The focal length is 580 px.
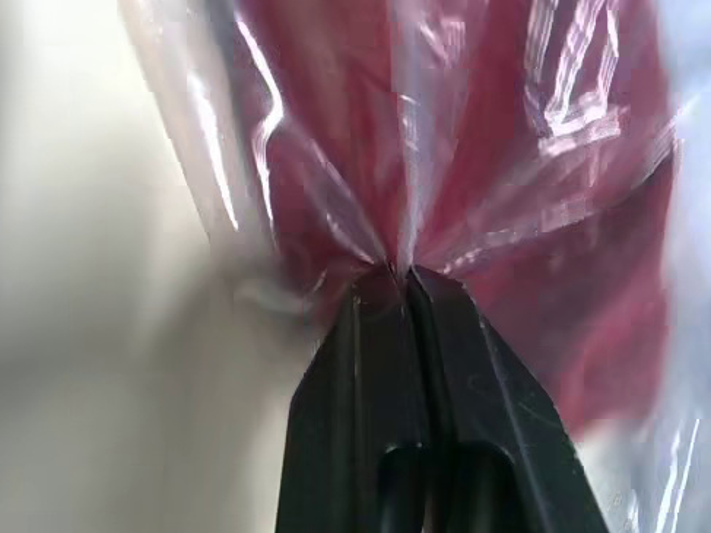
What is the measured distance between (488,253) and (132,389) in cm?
6.8

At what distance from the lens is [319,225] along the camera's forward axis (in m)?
0.10

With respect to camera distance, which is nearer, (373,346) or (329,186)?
(373,346)

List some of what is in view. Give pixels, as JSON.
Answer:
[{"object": "film", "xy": [248, 126]}, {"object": "red cap", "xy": [497, 126]}]

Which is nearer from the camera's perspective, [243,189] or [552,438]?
[552,438]

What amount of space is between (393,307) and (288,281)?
0.02 m

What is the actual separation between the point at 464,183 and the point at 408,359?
4.6 centimetres

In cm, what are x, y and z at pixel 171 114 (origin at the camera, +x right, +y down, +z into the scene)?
(-2.7, -2.2, 8.3)

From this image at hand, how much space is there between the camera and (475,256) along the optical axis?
0.11 meters

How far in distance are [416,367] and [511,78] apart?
65 millimetres

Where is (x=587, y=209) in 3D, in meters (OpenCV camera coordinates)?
(0.048, -0.012, 0.120)

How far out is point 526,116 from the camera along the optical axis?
0.11 m

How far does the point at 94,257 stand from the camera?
0.08 metres

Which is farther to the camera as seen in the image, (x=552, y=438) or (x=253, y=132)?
(x=253, y=132)

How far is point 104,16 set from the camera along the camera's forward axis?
3.02 inches

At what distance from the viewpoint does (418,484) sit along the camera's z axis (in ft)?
0.21

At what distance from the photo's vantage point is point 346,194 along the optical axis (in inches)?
3.80

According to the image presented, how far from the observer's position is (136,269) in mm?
83
